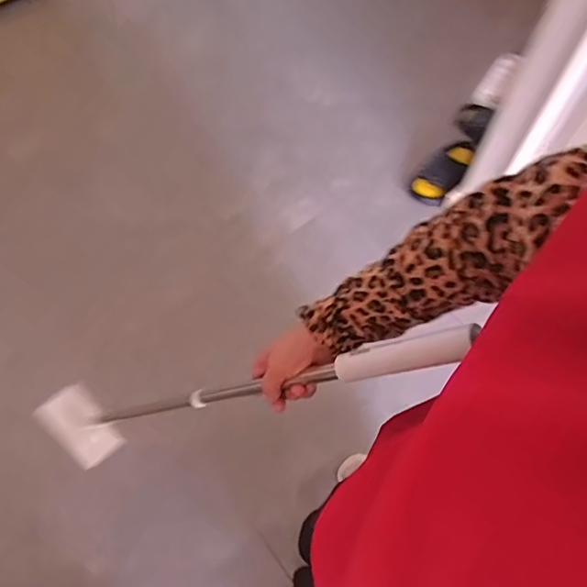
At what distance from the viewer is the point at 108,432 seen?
3.418 feet

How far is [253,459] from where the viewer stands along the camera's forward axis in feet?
4.526

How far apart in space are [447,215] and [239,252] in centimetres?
141.0

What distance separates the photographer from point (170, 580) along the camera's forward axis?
127.3 centimetres

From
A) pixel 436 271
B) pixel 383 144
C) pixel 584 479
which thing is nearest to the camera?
pixel 584 479

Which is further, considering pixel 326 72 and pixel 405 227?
pixel 326 72

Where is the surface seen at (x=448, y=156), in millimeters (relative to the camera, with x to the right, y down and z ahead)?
(520, -459, 1727)

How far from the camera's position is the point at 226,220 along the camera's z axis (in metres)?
1.802

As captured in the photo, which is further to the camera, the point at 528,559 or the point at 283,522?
the point at 283,522

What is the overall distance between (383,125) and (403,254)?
161.2 centimetres

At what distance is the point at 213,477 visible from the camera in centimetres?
134.9

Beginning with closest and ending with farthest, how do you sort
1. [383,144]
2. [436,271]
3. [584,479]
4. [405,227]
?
[584,479]
[436,271]
[405,227]
[383,144]

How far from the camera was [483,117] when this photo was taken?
73.78 inches

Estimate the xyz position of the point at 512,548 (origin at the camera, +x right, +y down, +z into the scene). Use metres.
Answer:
(0.091, 0.106, 0.214)

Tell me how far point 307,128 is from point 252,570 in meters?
1.429

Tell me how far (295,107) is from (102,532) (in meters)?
1.477

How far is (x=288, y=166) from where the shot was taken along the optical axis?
1.839m

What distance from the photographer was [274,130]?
1.831m

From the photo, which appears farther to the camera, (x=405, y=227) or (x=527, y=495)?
(x=405, y=227)

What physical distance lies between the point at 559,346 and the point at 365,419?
1.217 metres

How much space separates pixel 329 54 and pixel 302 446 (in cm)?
141.6

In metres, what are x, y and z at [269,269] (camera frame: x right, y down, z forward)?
(-0.084, -0.084, 1.792)

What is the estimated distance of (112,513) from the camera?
4.193 ft
